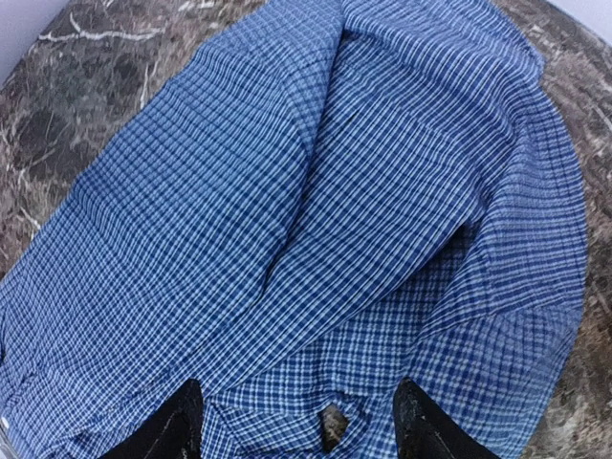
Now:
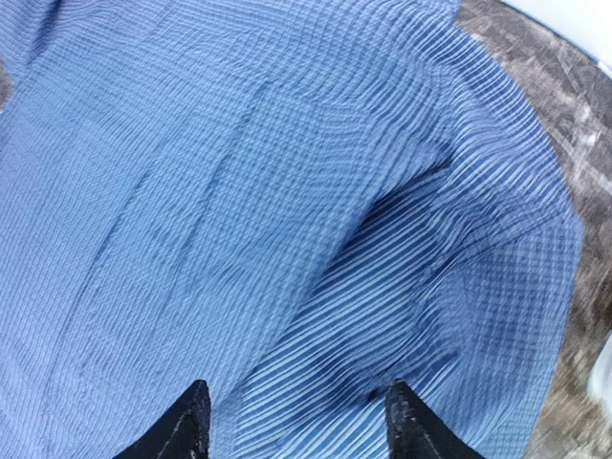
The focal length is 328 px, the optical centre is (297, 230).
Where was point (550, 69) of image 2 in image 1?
[595, 63]
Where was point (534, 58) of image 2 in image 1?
[582, 53]
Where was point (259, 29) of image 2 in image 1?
out of view
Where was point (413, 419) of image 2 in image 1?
on the gripper
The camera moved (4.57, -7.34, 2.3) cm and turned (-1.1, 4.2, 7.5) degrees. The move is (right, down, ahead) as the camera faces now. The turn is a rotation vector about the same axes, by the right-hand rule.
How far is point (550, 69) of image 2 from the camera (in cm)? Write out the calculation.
Same point in image 1: (595, 63)
Lens distortion: too large to triangulate
Estimated depth: about 20.1 cm
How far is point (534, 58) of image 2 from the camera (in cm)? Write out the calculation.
Same point in image 1: (582, 53)
Lens distortion: too large to triangulate
Estimated depth: about 20.4 cm
